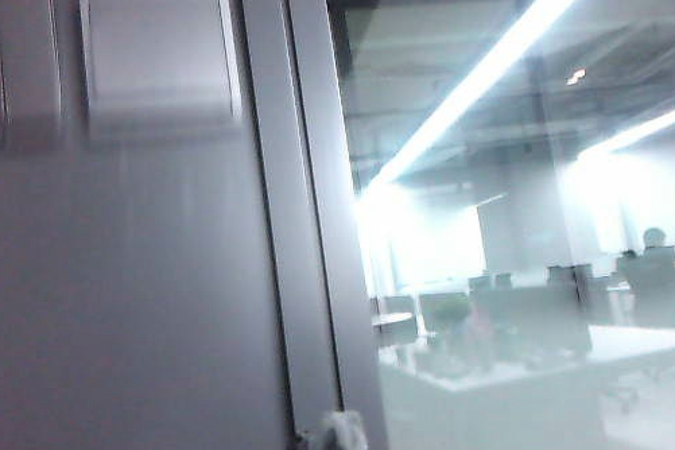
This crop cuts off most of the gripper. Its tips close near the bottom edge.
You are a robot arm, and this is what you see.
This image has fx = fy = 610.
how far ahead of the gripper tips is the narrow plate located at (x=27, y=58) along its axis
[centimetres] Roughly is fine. 27 centimetres
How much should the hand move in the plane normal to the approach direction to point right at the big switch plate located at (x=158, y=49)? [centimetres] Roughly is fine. 13 centimetres to the left; 3 centimetres down
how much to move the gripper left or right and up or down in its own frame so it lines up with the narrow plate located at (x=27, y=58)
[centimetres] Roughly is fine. 19 centimetres to the left; 3 centimetres down
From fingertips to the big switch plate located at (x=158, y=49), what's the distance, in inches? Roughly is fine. 13 inches
